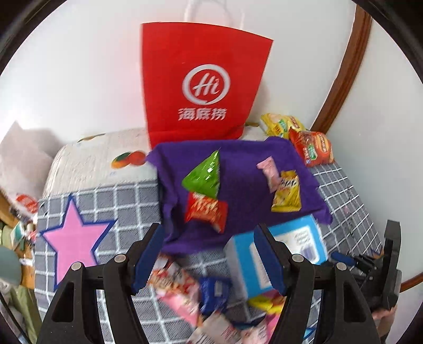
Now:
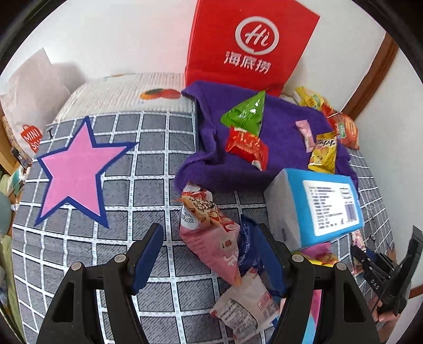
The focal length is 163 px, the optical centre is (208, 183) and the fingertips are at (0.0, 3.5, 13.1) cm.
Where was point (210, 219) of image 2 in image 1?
[171, 291]
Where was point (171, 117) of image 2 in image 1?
[139, 190]
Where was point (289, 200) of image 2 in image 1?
[236, 264]
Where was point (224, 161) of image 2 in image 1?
[185, 230]
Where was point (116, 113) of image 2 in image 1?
[94, 190]
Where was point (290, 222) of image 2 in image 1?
[240, 280]
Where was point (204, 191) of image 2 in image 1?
[168, 267]
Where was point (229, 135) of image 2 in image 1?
[188, 204]
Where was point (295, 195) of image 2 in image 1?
[242, 261]
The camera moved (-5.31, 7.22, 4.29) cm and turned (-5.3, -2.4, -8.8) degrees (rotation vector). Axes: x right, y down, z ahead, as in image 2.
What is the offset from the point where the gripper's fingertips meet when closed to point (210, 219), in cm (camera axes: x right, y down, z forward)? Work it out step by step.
In image 1: (171, 291)
Lens distortion: too large to triangulate
Estimated depth ≈ 12.2 cm
Right of the camera = (x − centre x) × depth ÷ focal length = (210 − 208) × 12.2 ÷ 163 = 0.1 cm
Down from the camera = (y − centre y) × depth ÷ focal length = (219 − 183) × 12.2 ÷ 163 = 2.7 cm
From the fingertips = (right, down, depth) − fingertips = (0.1, 2.7, 12.2) − (0.0, 3.5, 13.1) = (0.1, -0.8, -0.9) cm
Between the fingers? yes
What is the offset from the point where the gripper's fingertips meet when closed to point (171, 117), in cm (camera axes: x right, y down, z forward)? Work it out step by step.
In image 1: (139, 190)
Lens distortion: too large to triangulate
Estimated depth ≈ 24.1 cm
Right of the camera ≈ -5.9 cm
Down from the camera ≈ -10.6 cm
From the fingertips = (right, down, depth) − fingertips = (-5.9, -10.6, 24.1) − (0.0, 3.5, 13.1) = (-5.9, -14.1, 11.0) cm
Between the fingers? no
